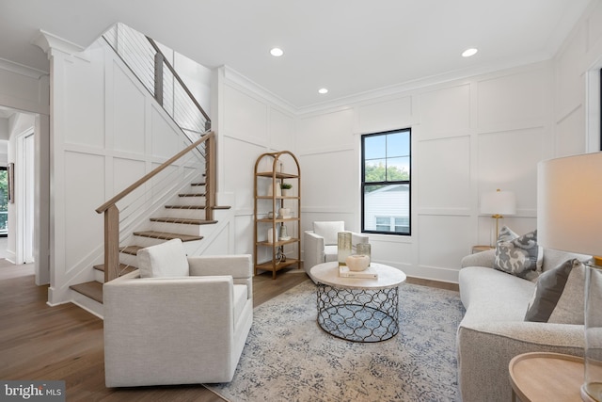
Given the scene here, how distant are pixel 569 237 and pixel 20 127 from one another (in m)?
6.81

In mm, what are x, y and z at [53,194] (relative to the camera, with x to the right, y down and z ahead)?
(-2572, -68, 2818)

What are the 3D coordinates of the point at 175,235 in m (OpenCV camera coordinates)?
(-1.50, 0.42, 3.25)

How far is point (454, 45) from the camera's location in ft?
9.66

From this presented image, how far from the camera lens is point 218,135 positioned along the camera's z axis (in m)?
3.50

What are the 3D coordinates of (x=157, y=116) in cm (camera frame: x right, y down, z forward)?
(-209, -123, 396)

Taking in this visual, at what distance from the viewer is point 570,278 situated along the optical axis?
124cm

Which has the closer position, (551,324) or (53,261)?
(551,324)

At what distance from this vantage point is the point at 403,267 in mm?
3959

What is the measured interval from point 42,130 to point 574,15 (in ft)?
19.1

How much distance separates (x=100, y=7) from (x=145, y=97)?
1.51m

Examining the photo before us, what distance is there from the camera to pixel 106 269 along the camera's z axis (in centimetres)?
222

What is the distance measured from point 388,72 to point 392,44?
0.64 metres

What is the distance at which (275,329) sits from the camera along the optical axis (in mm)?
2291

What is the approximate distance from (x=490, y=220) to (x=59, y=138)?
5005 millimetres

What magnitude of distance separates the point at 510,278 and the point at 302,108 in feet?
12.7

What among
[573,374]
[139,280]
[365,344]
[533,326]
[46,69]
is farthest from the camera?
[46,69]

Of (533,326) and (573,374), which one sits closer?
(573,374)

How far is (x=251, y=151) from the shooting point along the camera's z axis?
13.3 ft

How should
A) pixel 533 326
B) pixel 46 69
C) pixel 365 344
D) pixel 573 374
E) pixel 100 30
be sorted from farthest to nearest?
pixel 46 69 > pixel 100 30 > pixel 365 344 > pixel 533 326 > pixel 573 374

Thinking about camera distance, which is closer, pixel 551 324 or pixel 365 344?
pixel 551 324

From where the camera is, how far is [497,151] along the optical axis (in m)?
3.34

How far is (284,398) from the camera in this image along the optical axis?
1.51 meters
